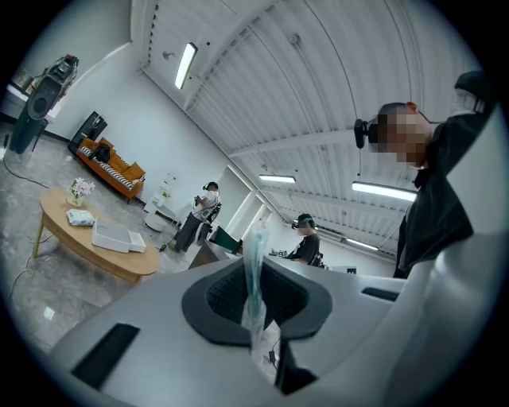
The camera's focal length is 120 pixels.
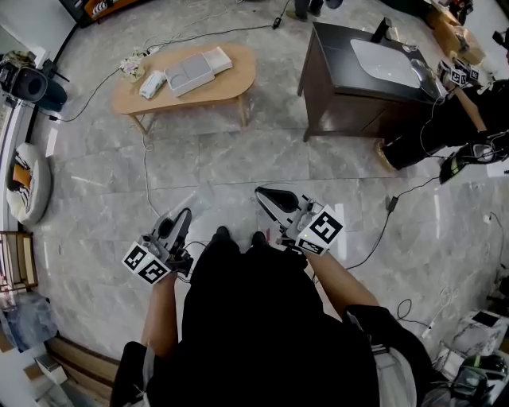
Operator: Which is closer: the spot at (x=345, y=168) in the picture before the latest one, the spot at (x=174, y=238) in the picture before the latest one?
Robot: spot at (x=345, y=168) in the picture before the latest one
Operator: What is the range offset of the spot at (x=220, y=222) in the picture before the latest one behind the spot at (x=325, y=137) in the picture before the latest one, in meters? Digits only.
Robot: 2.93
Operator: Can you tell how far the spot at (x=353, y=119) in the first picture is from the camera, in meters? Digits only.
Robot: 1.22
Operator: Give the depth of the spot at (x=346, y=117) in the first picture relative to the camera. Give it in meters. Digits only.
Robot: 1.27
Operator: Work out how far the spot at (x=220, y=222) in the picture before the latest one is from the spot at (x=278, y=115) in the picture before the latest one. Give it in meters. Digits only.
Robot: 4.03
